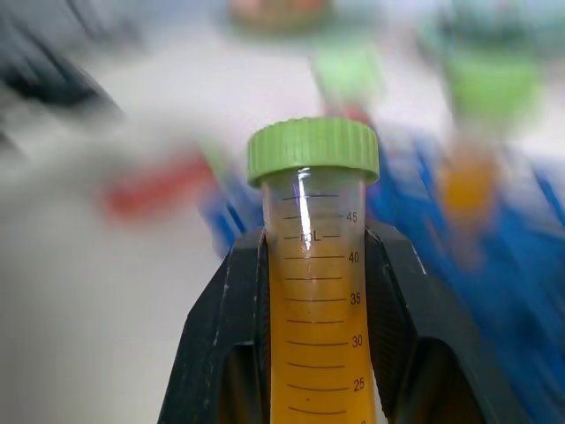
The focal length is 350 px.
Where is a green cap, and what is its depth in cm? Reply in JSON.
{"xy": [306, 141], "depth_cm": 8.0}
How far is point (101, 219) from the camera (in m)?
0.296
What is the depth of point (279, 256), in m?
0.086
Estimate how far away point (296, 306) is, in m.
0.083
